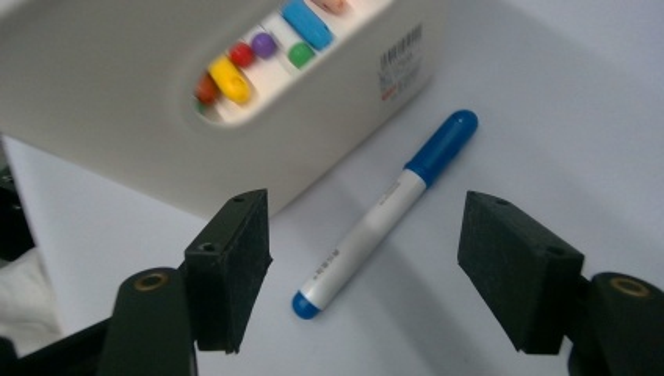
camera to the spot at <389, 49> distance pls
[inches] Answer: 6 inches.
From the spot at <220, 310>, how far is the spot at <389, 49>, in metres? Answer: 0.12 metres.
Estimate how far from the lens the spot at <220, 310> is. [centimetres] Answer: 7 centimetres.
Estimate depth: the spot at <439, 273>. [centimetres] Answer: 17 centimetres.
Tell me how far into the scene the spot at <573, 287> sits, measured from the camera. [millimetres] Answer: 67 millimetres.
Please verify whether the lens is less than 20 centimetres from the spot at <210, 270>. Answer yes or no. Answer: Yes.
